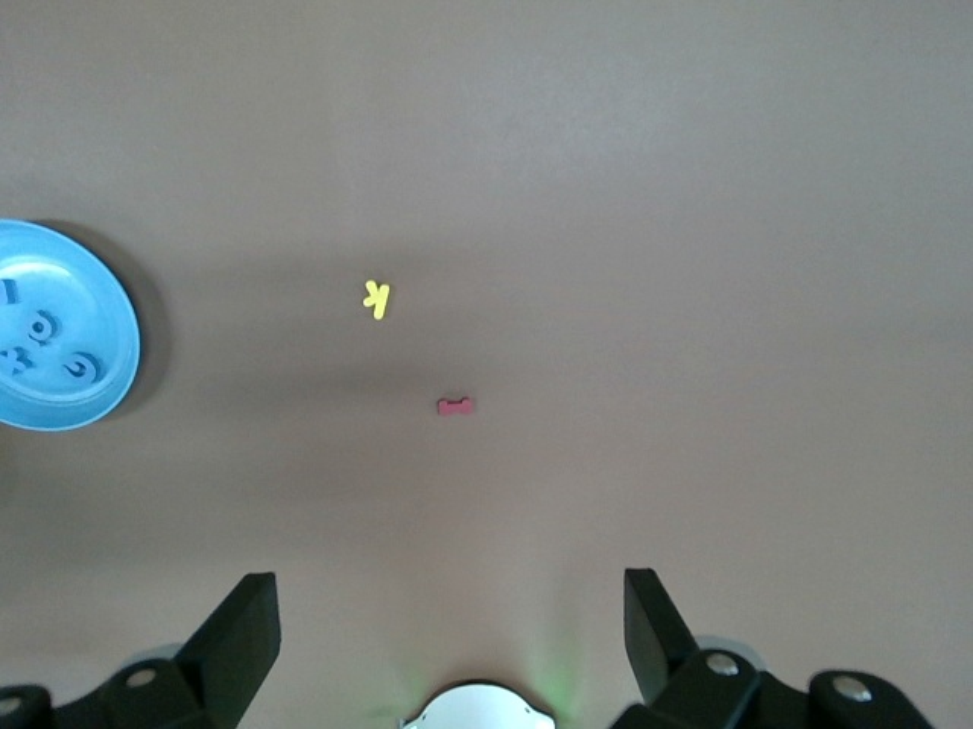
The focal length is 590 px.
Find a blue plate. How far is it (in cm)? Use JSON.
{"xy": [69, 325], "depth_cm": 55.2}
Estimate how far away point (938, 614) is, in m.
0.70
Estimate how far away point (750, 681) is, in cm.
9.9
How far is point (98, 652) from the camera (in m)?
0.67
